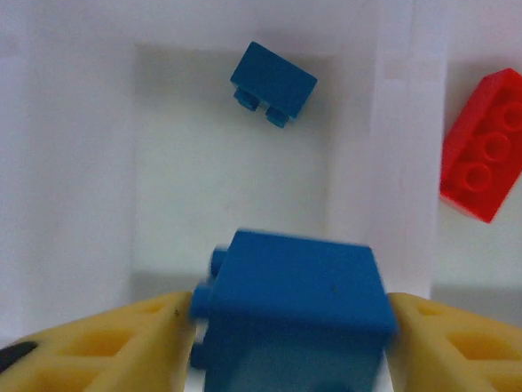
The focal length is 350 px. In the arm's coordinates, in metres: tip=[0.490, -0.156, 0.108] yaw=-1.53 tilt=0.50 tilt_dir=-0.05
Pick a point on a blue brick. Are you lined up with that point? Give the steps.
Blue brick: at (297, 290)
Going straight down, the gripper lands at: (288, 287)
Gap right in the image ≈ 0.001 m
Gap up in the image ≈ 0.006 m
Image right, in the arm's axes = (cos(yaw), sin(yaw)) = (cos(-1.53), sin(-1.53)) = (0.041, -0.999)
Image up, in the arm's axes = (-sin(yaw), cos(yaw)) = (0.999, 0.041)
Move = gap right × image right + gap up × image up = 0.001 × (0.041, -0.999) + 0.006 × (0.999, 0.041) = (0.006, -0.001) m
Target = tip + move = (0.490, -0.156) + (0.006, -0.001) = (0.496, -0.157) m
Distance to move = √(0.006² + (-0.001)²) = 0.006 m
Lined up (within 0.02 m)? 0.006 < 0.02, so yes
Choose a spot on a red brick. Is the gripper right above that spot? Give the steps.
Red brick: at (499, 143)
Going straight down, the gripper lands at: (288, 287)
Gap right in the image ≈ 0.099 m
Gap up in the image ≈ 0.045 m
Image right, in the arm's axes = (cos(yaw), sin(yaw)) = (cos(-1.53), sin(-1.53)) = (0.041, -0.999)
Image up, in the arm's axes = (-sin(yaw), cos(yaw)) = (0.999, 0.041)
Move = gap right × image right + gap up × image up = 0.099 × (0.041, -0.999) + 0.045 × (0.999, 0.041) = (0.049, -0.097) m
Target = tip + move = (0.490, -0.156) + (0.049, -0.097) = (0.539, -0.253) m
Distance to move = √(0.049² + (-0.097)²) = 0.109 m
Lined up (within 0.02 m)? 0.109 ≥ 0.02, so no
